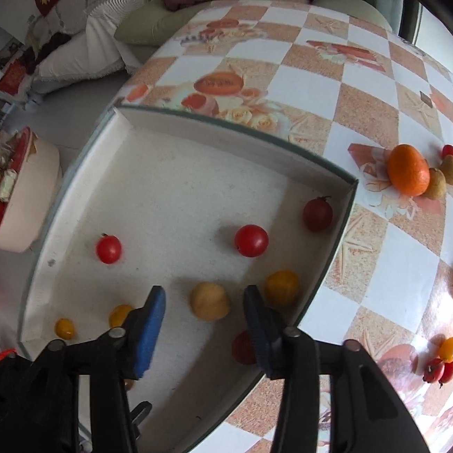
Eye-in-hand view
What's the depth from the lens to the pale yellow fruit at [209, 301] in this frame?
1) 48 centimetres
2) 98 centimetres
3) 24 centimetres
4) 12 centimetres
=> 4)
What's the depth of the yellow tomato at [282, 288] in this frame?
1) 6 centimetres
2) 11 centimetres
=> 2)
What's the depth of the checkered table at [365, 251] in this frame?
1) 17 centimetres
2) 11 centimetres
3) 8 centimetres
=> 2)
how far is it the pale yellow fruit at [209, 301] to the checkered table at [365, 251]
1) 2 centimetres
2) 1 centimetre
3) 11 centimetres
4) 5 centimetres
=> 3)
